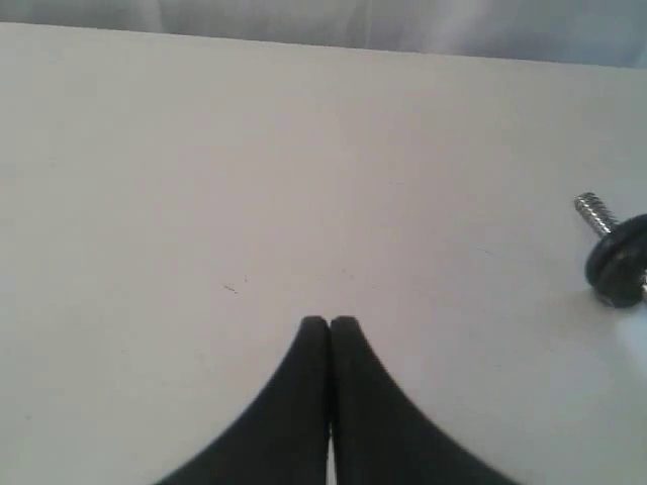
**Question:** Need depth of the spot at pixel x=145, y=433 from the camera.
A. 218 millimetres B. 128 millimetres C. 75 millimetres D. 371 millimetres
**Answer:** D

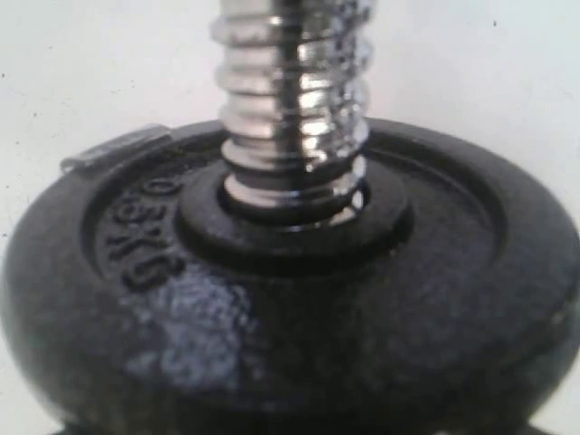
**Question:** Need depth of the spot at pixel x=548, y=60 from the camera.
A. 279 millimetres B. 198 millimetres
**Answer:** B

